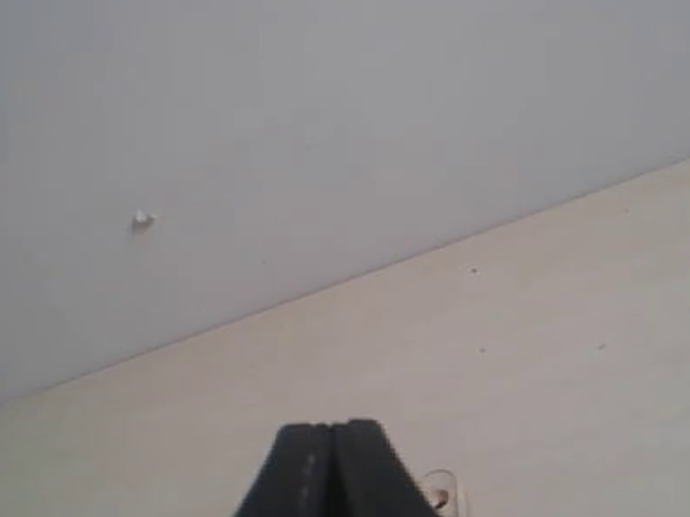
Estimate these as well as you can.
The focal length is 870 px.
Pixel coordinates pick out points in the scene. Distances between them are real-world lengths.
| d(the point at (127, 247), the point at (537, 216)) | 371 mm. |
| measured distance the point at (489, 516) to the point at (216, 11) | 429 mm. |
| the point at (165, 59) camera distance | 694 mm. |
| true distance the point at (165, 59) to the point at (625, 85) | 353 mm. |
